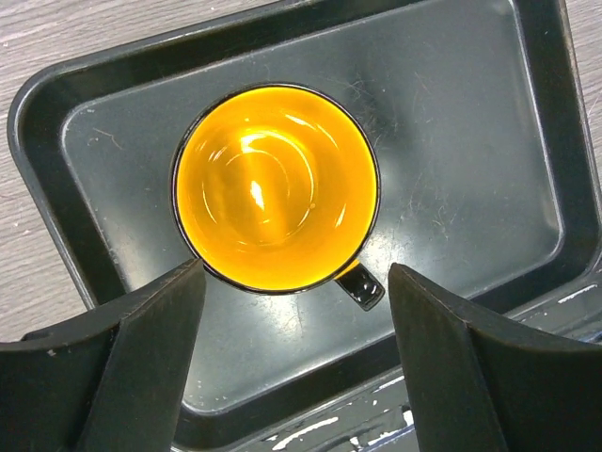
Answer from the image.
Width across the yellow cup near (276, 188), please. Measure in centimetres. Roughly is fine.
Answer: 8 centimetres.
Along the viewing direction, how far away is the black tray near (451, 141)? Measure in centimetres. Roughly is fine.
Answer: 26 centimetres.
